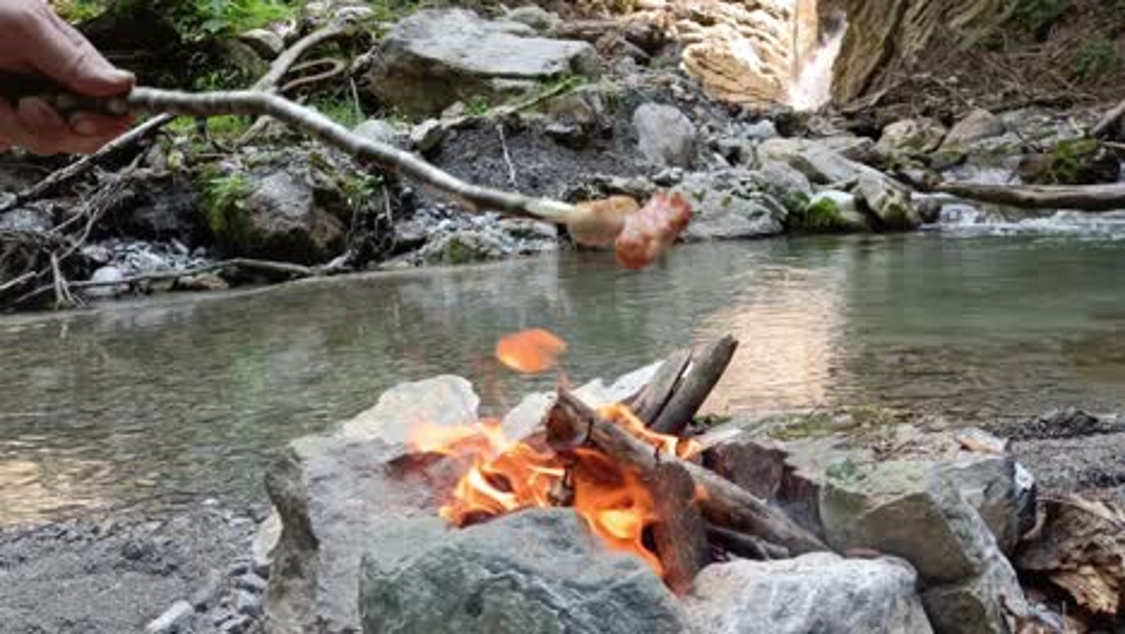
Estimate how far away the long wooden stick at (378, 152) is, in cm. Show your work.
Endpoints: (137, 89), (576, 212)
Physical span: about 33.4 cm
Span in the image = sqrt((576 - 137)^2 + (212 - 89)^2) = 456 px
Focal length: about 1230 px
Distance = focal length * physical span / span in the image = 1230 * 33.4 / 456 = 90.1 cm
